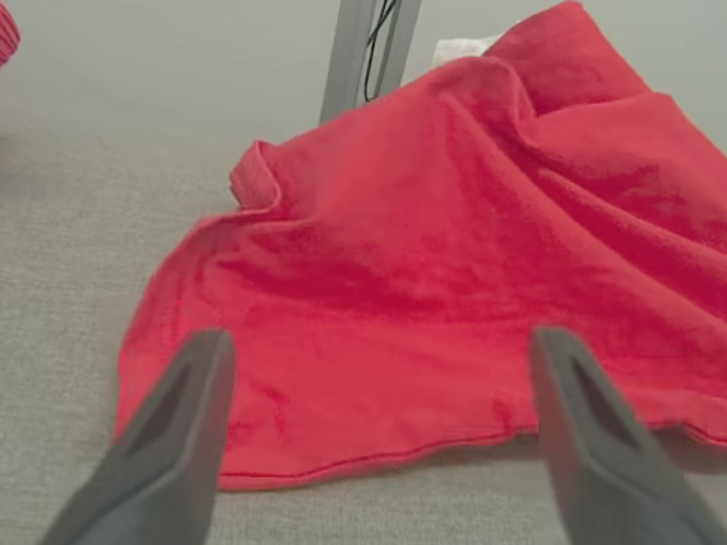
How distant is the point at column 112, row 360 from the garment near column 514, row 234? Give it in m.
0.148 m

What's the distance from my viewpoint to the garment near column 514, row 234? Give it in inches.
11.0 in

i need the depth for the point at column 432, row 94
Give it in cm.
28.8 cm

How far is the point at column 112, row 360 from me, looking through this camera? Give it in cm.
23.8 cm

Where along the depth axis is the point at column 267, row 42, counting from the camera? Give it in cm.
65.5 cm

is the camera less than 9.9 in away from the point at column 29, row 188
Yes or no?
no

